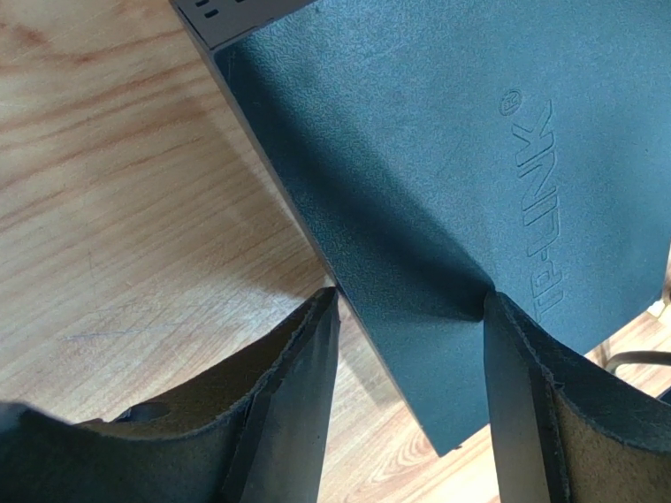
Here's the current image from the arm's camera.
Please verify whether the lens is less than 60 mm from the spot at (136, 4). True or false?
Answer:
False.
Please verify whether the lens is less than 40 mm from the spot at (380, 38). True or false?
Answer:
False.
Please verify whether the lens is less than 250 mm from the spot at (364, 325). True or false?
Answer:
True.
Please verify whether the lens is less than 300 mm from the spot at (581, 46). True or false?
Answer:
True.
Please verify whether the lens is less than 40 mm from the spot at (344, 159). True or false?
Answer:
False.
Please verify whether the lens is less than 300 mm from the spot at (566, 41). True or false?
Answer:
True.
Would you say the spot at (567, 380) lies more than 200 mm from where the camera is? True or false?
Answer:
False.
